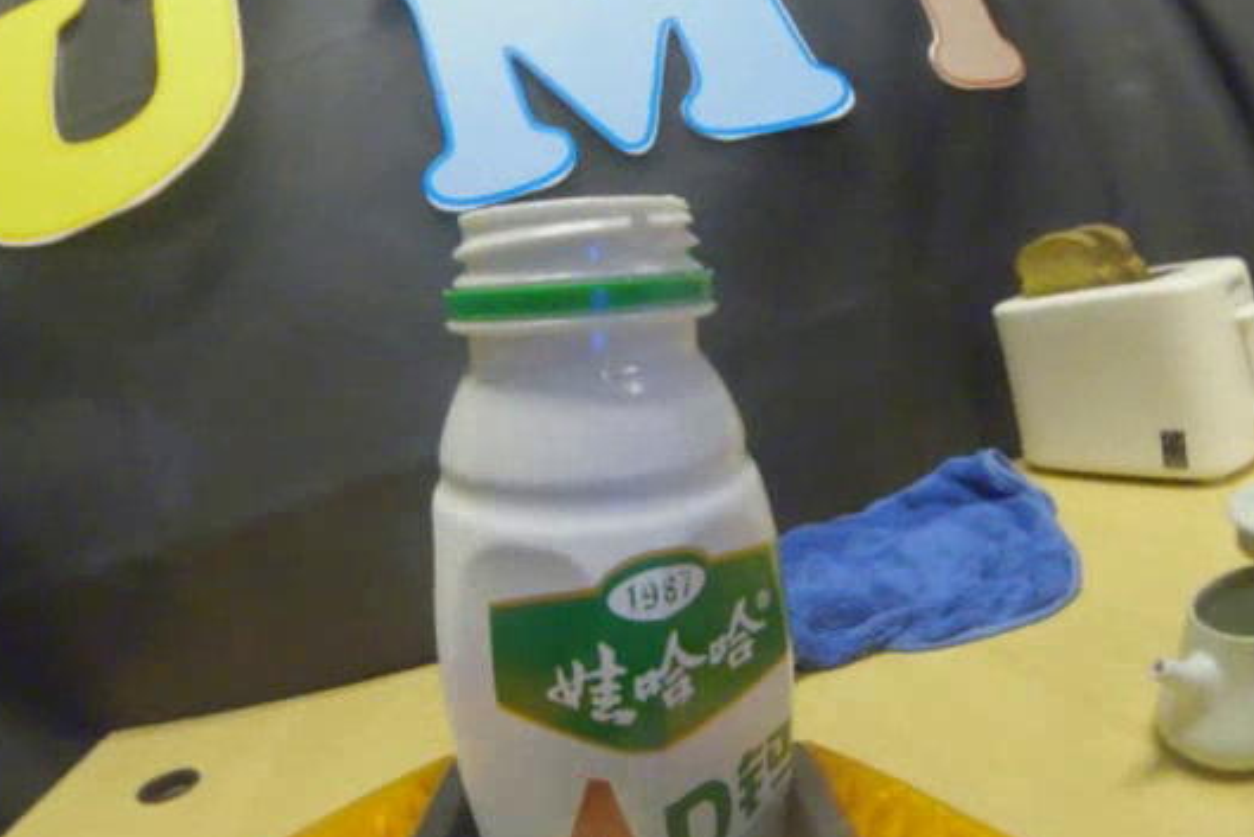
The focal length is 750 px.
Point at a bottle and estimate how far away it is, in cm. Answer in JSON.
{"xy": [603, 532], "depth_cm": 8.9}
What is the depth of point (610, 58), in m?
0.512
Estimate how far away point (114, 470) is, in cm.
49.0
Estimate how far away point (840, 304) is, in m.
0.573
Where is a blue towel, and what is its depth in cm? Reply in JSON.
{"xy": [942, 567], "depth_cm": 42.7}
